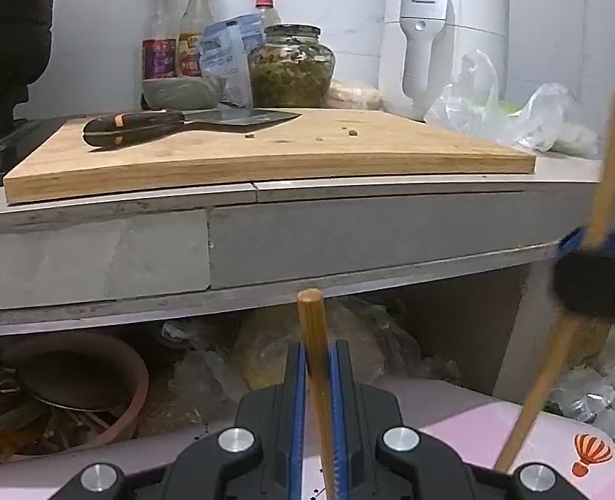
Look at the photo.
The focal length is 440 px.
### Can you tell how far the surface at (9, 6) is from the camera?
33.1cm.

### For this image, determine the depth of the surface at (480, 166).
35.8cm.

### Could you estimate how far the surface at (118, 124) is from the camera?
29.5cm.

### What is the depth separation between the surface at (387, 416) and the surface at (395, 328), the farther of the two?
60.6cm.

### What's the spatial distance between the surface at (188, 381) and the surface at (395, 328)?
33.6cm.

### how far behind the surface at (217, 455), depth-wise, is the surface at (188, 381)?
50.1cm.

